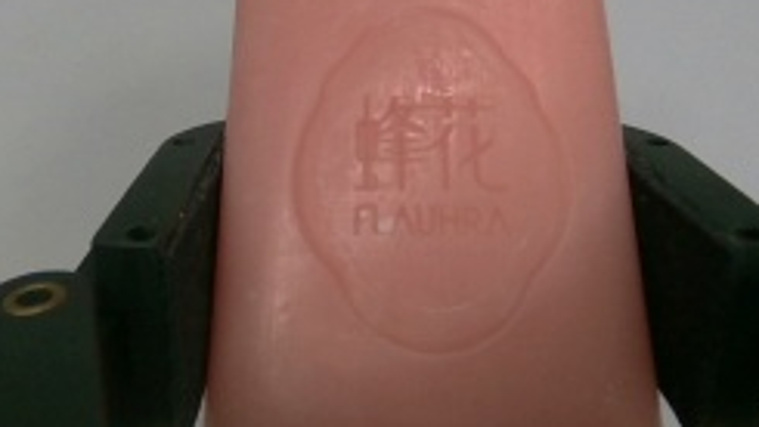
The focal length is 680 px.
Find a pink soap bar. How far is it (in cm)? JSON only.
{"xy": [429, 372], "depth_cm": 7.3}
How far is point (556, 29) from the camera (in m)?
0.09
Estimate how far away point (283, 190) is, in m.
0.08
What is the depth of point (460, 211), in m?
0.08
